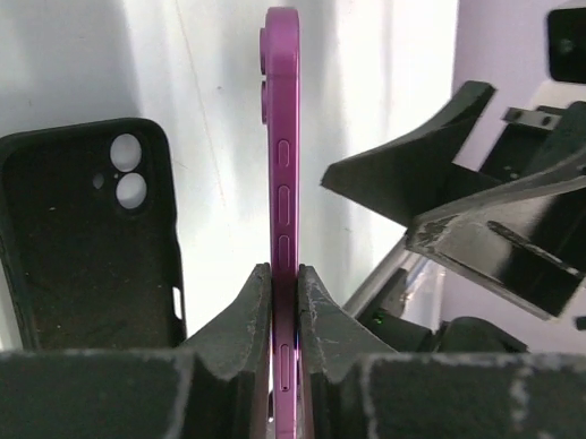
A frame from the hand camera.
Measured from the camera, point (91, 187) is 18 cm away.
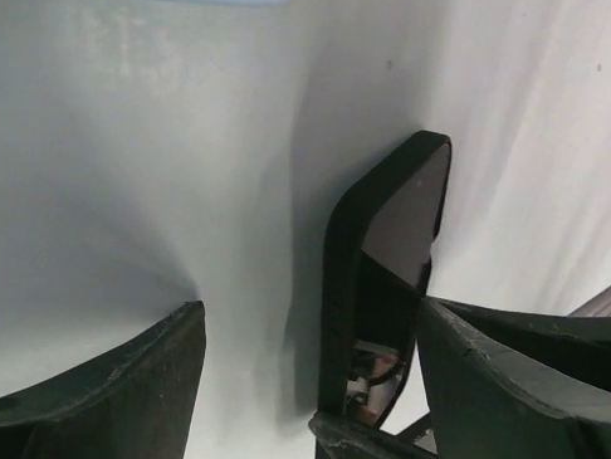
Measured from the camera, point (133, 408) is 9 cm away.
